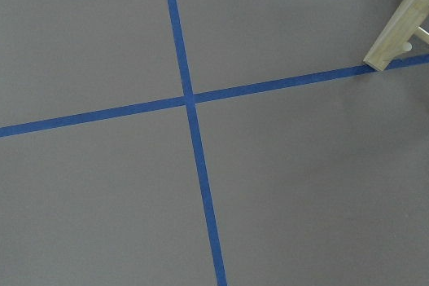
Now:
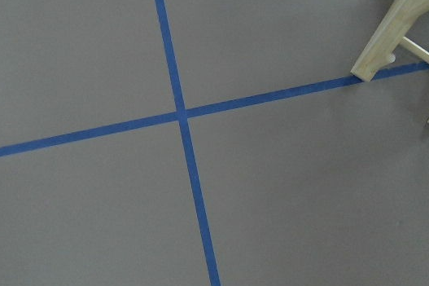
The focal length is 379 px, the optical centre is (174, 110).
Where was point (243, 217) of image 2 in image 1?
[250, 205]
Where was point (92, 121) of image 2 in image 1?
[96, 104]
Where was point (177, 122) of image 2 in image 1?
[184, 107]
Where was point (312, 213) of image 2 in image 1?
[319, 204]
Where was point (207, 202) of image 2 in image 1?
[213, 190]
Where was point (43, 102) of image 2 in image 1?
[46, 82]
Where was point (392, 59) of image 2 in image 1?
[408, 48]
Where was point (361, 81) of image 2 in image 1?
[374, 71]
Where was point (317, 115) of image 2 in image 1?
[327, 103]
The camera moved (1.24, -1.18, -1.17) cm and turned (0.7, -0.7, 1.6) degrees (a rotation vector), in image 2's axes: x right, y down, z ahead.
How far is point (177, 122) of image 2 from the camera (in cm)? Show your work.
In image 1: (184, 107)
Lens distortion: small
Corrected for the turn = (184, 107) rotated by (-0.7, 0.7, -1.6) degrees = (189, 111)
Shift in x = 189 - 177 = 12 px
Pixels from centre = 189 - 174 = 15 px
Depth = (focal length · move right - pixels from centre · move ahead) / shift = (379 · 1.24 - 15 · (-1.17)) / 12 = (469.96 - (-17.55)) / 12 = 487.51 / 12 = 40.6 cm
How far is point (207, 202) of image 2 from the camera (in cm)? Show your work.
In image 1: (213, 190)
Lens distortion: small
Corrected for the turn = (213, 190) rotated by (-0.7, 0.7, -1.6) degrees = (220, 194)
Shift in x = 220 - 207 = 13 px
Pixels from centre = 220 - 174 = 46 px
Depth = (focal length · move right - pixels from centre · move ahead) / shift = (379 · 1.24 - 46 · (-1.17)) / 13 = (469.96 - (-53.82)) / 13 = 523.78 / 13 = 40.3 cm
